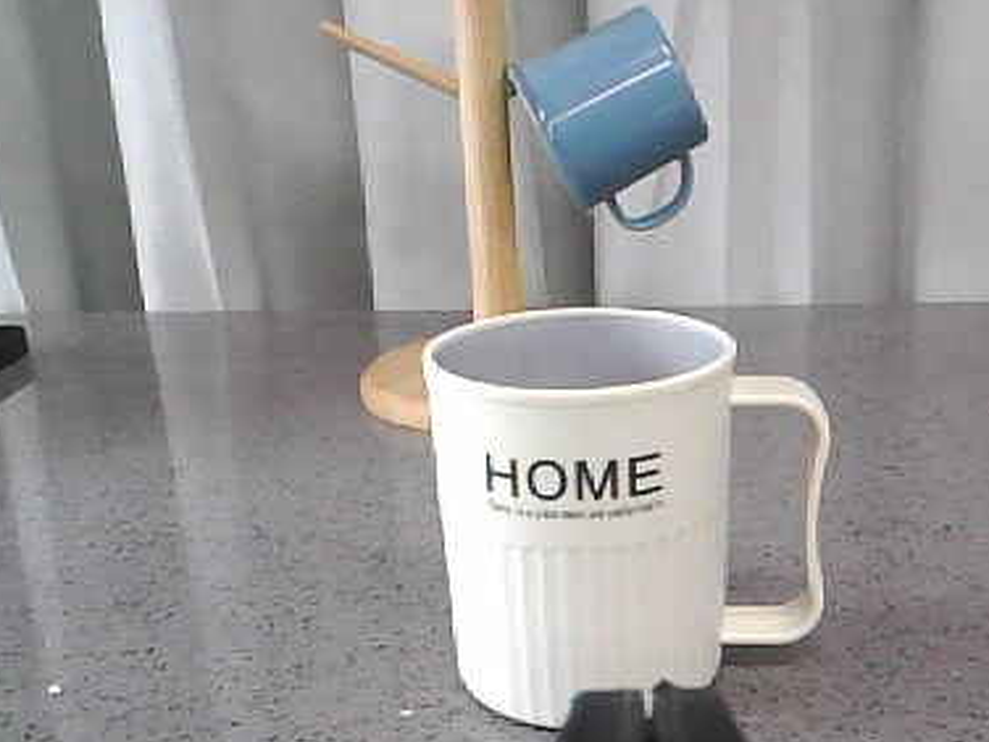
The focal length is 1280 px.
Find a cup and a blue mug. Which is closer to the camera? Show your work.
Cup: at (579, 419), depth ≈ 30.4 cm
Blue mug: at (608, 98), depth ≈ 54.3 cm
Depths: 30.4 < 54.3
Closer: cup
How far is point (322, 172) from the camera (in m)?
0.775
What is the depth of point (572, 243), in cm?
75.5
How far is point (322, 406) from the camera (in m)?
0.596
